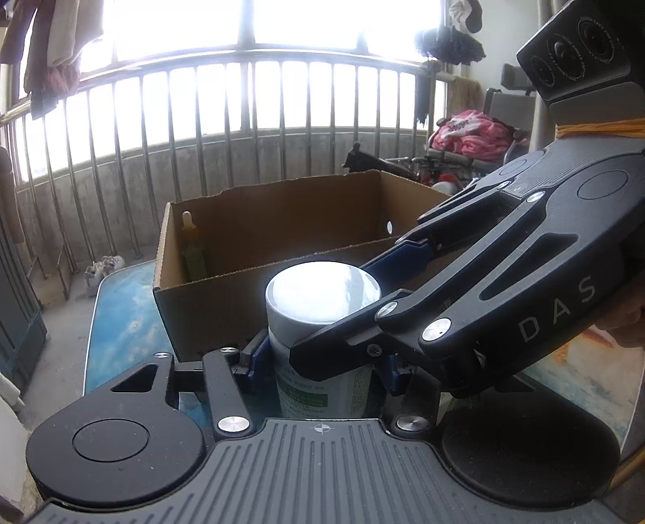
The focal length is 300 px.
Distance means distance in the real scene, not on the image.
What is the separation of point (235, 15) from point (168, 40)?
0.389 m

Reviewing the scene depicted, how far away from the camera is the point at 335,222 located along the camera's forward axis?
41.6 cm

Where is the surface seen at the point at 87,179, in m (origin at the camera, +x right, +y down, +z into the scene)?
(-1.170, -0.431, 1.101)

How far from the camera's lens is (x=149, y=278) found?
359mm

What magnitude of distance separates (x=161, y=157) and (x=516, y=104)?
1.806 meters

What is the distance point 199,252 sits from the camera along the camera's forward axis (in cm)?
32.8

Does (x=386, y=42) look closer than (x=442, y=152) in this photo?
No

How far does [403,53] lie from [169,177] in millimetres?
1615

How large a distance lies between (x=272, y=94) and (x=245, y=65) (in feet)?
0.702

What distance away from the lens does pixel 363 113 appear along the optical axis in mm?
1548

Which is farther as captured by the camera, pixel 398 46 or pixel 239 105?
pixel 398 46

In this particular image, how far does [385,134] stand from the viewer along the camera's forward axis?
1.640 meters

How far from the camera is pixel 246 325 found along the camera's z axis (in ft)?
0.608

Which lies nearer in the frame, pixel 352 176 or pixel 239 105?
pixel 352 176

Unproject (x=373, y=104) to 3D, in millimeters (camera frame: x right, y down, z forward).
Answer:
(273, -931, 1539)

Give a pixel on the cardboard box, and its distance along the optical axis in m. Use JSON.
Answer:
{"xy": [210, 306], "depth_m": 0.167}

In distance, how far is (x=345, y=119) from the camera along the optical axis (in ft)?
5.022

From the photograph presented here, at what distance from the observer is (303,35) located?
4.402 feet
